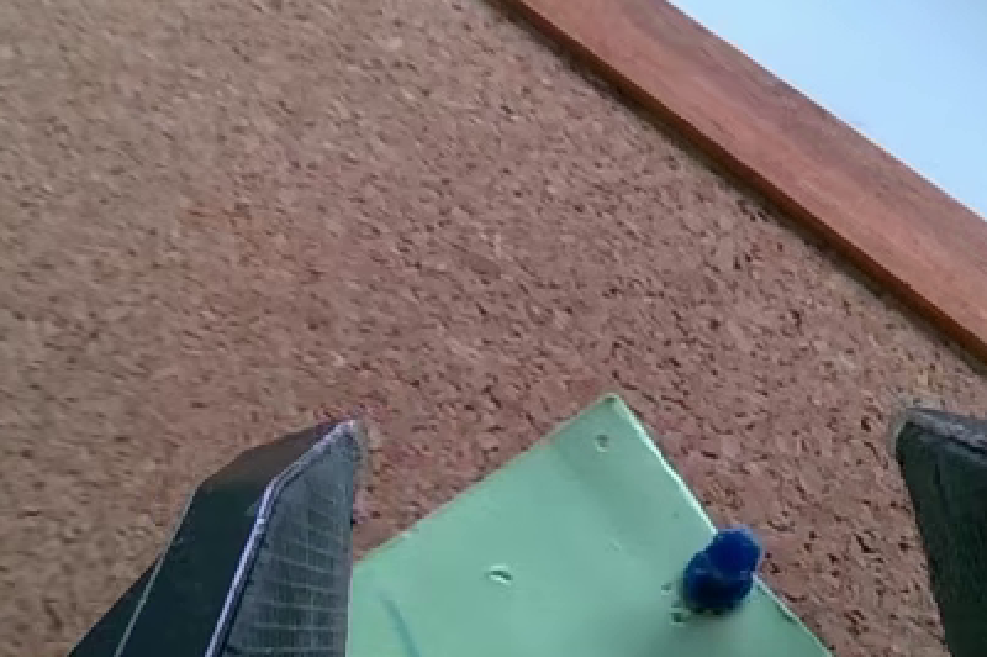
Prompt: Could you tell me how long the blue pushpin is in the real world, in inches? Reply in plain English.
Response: I'd say 0.4 in.

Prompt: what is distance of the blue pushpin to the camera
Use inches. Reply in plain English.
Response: It's roughly 4.2 in from the lens.

